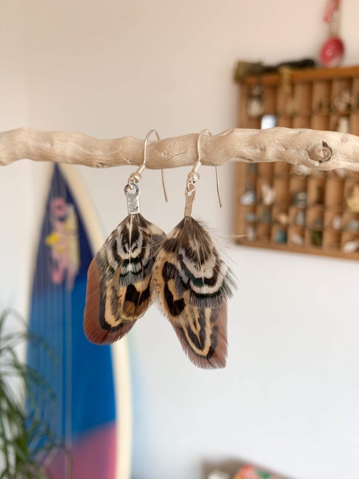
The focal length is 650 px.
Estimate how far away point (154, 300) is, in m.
0.233
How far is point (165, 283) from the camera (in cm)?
22.5
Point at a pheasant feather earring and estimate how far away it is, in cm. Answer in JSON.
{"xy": [195, 286], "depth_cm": 22.1}
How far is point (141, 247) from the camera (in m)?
0.233
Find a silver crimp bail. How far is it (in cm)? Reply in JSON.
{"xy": [133, 198], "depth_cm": 23.5}
